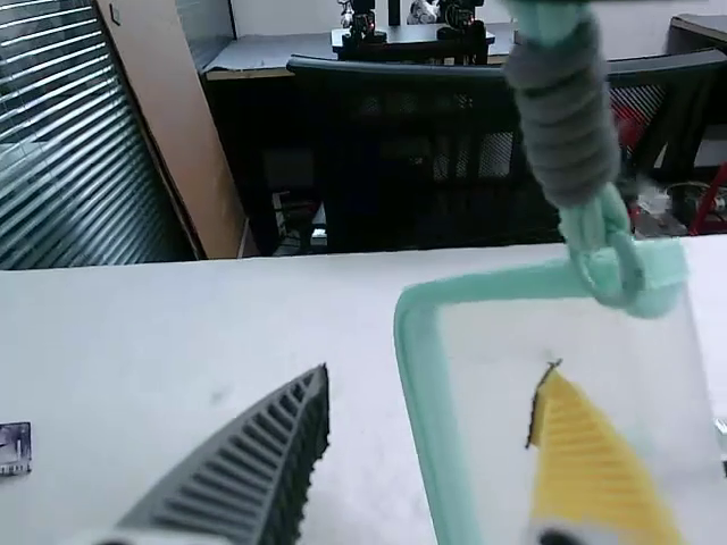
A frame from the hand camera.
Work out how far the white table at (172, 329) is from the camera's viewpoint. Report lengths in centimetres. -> 46.7 cm
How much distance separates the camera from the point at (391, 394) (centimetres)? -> 39.5 cm
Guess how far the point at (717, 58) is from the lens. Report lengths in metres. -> 0.520 m
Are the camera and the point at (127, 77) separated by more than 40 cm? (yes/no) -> yes
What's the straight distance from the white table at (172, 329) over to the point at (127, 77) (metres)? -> 0.620 m
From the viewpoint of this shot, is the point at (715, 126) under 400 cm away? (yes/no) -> yes
